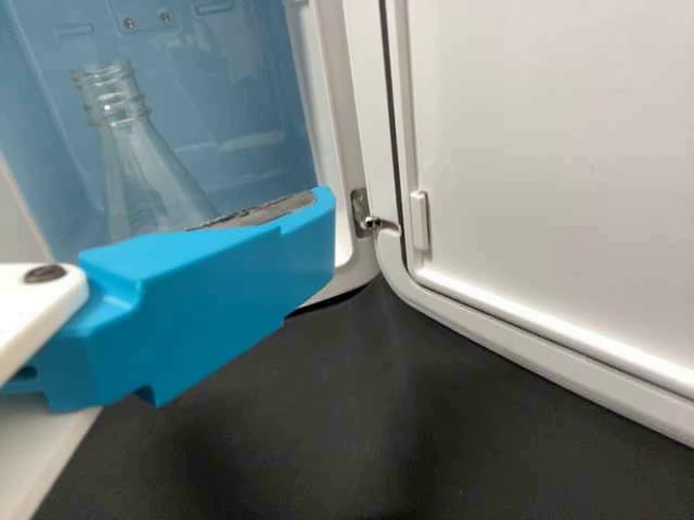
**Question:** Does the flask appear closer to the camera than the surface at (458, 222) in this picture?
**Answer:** No.

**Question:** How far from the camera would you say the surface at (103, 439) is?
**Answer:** 26.1 cm.

